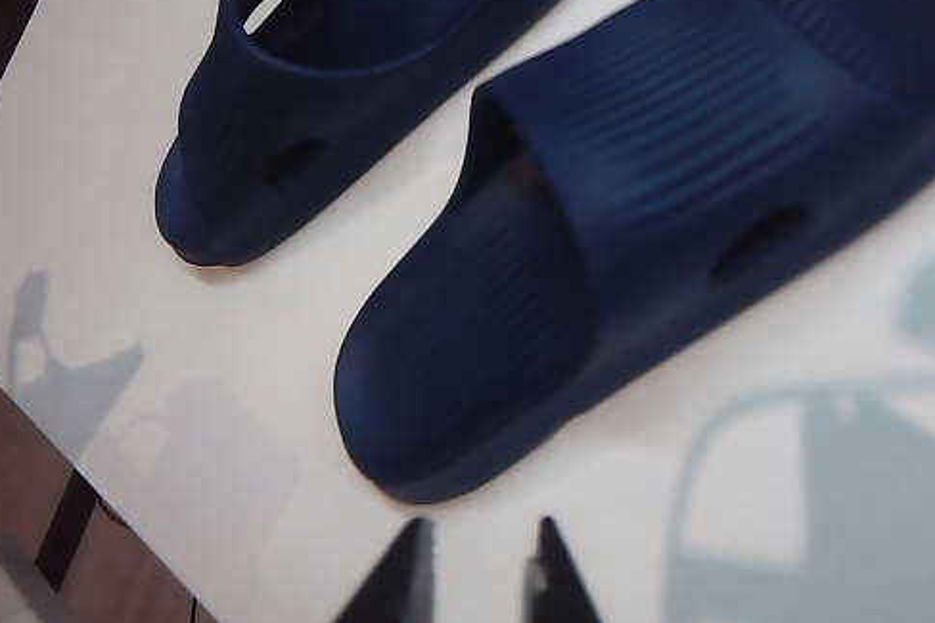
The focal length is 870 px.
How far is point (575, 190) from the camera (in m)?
0.249
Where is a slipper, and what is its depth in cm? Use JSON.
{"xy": [665, 163], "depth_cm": 25.1}
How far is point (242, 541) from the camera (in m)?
0.388
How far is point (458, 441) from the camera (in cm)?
31.2
